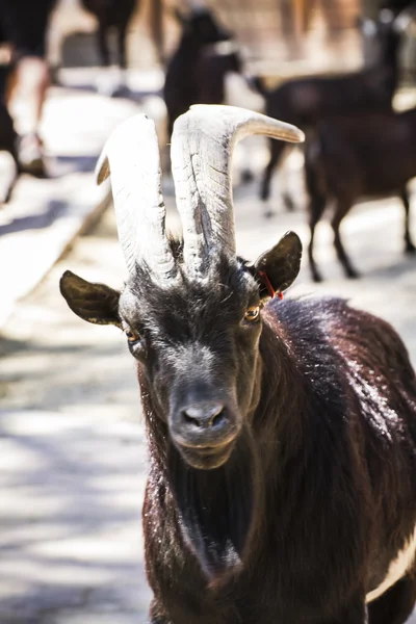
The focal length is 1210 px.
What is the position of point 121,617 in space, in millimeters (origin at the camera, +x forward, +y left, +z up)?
(4051, 292, -1025)

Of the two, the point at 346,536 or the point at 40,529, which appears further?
the point at 40,529

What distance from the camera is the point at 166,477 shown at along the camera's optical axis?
3.04m

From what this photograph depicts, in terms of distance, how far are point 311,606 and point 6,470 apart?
2.48 metres

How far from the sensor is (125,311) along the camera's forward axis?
2801mm

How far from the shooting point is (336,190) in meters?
9.71

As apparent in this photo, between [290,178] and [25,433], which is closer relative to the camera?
[25,433]

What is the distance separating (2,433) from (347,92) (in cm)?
857

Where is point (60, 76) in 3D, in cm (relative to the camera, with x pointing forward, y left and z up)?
(1941, 237, 379)

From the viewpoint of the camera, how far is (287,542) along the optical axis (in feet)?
9.91

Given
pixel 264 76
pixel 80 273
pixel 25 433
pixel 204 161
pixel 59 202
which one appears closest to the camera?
pixel 204 161

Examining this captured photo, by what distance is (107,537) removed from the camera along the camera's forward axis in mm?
4648

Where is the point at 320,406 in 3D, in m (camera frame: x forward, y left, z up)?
(3.23, -0.30, -0.25)

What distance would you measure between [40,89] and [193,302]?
37.5 ft

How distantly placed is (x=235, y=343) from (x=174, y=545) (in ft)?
2.05

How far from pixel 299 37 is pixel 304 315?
56.1 feet

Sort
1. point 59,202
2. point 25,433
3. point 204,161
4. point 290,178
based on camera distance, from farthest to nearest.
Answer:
point 290,178 > point 59,202 > point 25,433 > point 204,161

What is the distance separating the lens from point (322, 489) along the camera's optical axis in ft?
10.1

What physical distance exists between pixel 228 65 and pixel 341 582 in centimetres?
1138

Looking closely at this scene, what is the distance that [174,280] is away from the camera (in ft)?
8.86

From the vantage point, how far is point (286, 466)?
310 cm

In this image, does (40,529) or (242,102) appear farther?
(242,102)

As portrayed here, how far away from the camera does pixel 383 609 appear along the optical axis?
12.5 ft
